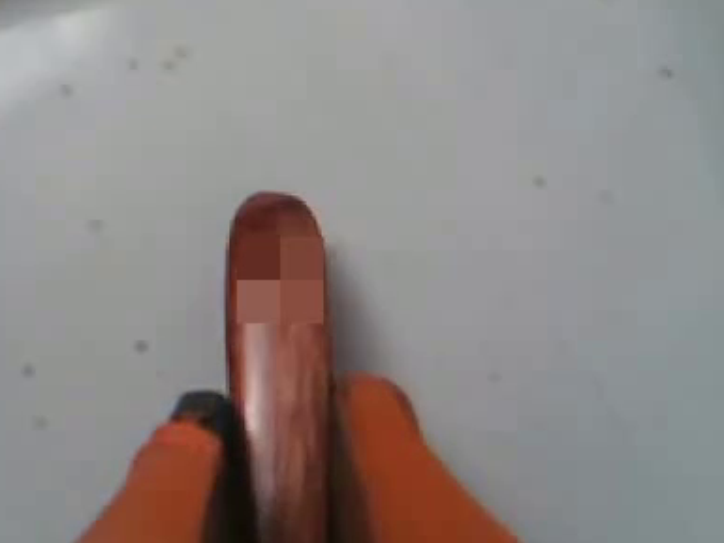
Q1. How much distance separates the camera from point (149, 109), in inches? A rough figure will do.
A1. Somewhere near 6 in.

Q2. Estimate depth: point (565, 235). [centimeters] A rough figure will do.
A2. The camera is 16 cm from point (565, 235).

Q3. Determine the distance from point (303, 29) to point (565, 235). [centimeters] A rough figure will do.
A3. It comes to 6 cm.

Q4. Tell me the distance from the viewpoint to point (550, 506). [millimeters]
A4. Somewhere near 153 mm.

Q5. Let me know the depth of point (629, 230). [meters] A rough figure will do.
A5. It's roughly 0.16 m from the lens.

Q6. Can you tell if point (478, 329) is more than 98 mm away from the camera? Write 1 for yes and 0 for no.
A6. 1

